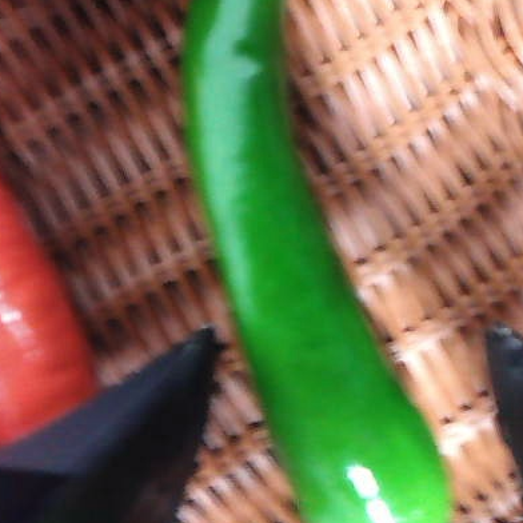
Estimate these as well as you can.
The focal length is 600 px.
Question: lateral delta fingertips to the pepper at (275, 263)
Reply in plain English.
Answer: 0.016 m to the left, more or less.

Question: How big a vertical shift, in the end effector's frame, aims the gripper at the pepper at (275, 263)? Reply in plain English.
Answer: Move 0.023 m up.

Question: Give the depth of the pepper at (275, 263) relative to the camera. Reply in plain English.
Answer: Looks like 0.115 m.

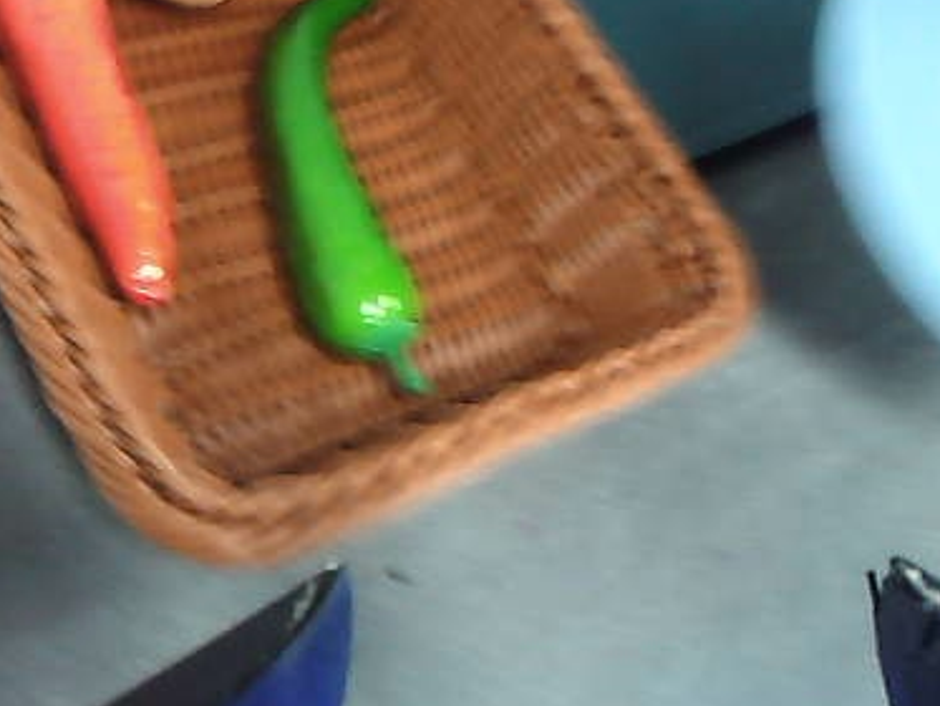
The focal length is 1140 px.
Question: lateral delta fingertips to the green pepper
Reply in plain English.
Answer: 0.085 m to the left, more or less.

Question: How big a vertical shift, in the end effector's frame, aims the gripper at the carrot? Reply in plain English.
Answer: Move 0.050 m up.

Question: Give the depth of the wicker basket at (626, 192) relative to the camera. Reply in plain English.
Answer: Looks like 0.367 m.

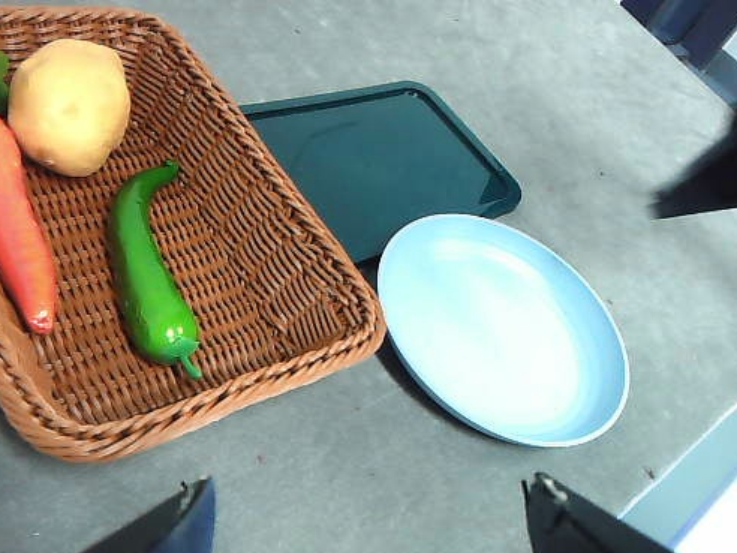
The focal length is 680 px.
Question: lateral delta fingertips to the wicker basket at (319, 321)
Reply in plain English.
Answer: 0.032 m to the left, more or less.

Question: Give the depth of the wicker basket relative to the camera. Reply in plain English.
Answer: Looks like 0.394 m.

